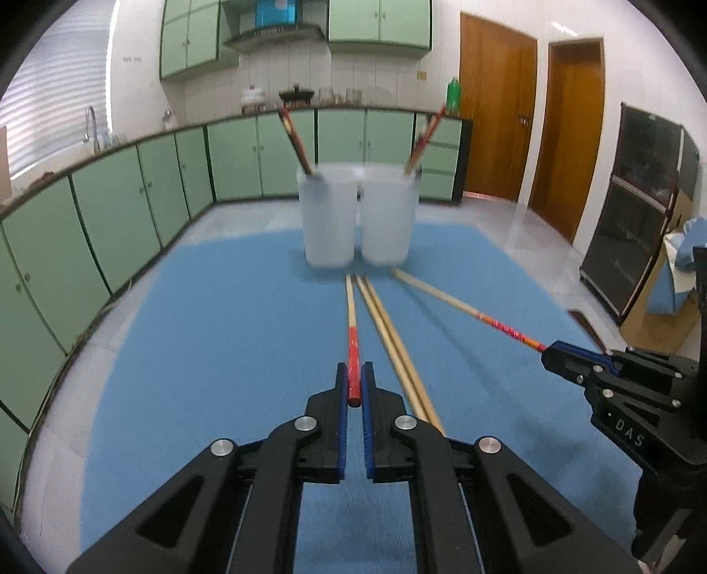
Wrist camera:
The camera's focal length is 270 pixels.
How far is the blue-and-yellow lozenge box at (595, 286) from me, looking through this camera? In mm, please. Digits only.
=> Not in frame
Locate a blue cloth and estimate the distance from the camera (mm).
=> (199, 353), 238mm
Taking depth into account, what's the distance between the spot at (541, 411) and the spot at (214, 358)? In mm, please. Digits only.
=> 318
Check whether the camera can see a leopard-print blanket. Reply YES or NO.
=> NO
